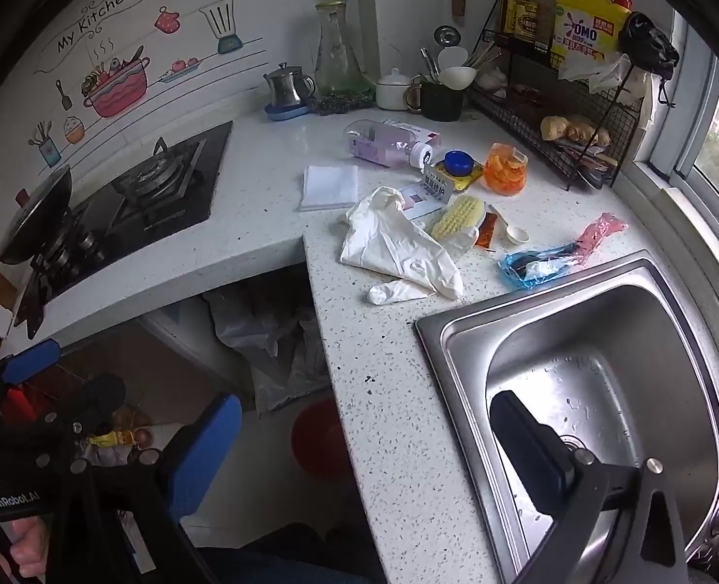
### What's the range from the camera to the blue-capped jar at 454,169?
37.0cm

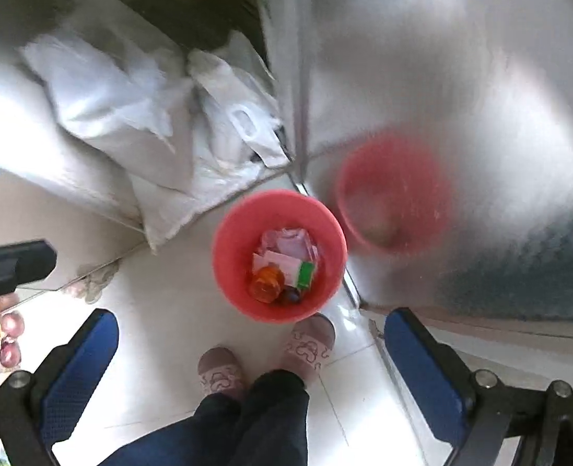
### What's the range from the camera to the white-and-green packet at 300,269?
65.0cm

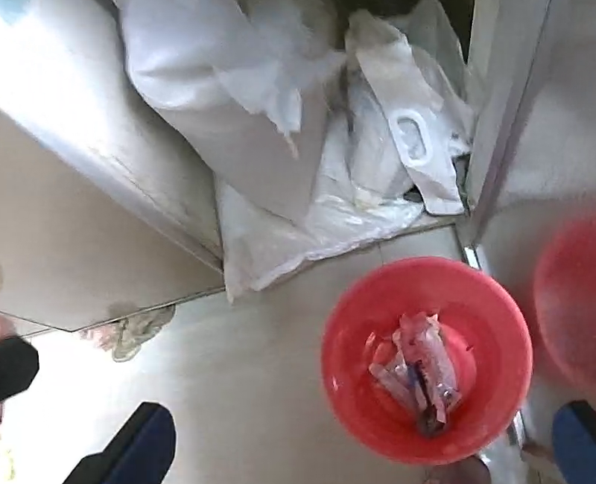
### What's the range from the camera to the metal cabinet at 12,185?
34.8cm

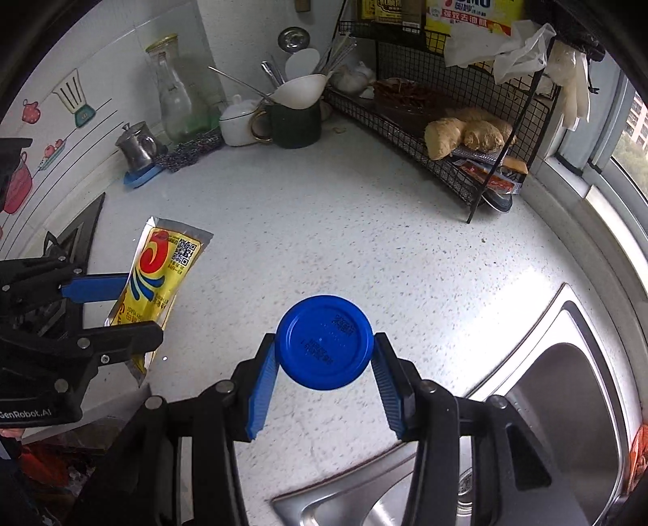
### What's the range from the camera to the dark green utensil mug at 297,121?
31.7cm

